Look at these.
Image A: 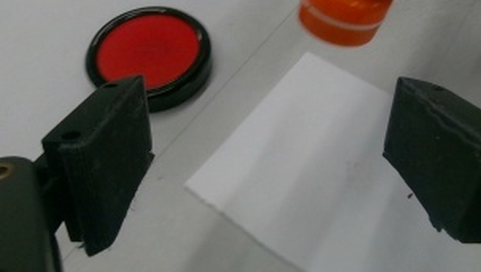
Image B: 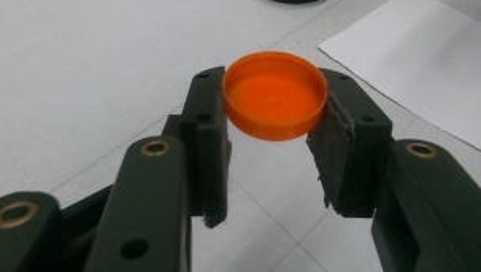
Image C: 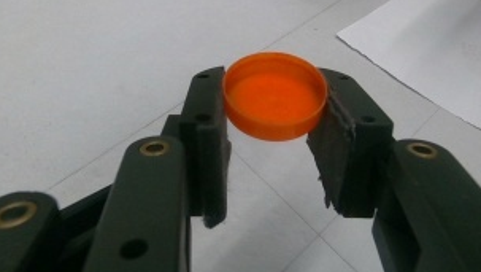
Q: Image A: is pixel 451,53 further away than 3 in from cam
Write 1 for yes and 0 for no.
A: 1
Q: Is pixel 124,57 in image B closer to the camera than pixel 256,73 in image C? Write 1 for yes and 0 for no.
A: 0
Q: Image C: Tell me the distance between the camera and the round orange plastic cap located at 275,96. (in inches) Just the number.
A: 3.4
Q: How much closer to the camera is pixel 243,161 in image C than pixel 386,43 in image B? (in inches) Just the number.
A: 2.2
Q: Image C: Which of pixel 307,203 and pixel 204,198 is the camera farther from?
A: pixel 307,203
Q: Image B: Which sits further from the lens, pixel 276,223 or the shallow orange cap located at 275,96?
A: pixel 276,223
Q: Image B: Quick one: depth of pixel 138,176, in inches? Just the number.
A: 2.5
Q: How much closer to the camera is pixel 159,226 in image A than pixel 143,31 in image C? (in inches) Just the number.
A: 2.1
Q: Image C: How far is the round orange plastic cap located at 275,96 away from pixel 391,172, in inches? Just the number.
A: 1.3
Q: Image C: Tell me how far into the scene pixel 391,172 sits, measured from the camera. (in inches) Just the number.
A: 2.8
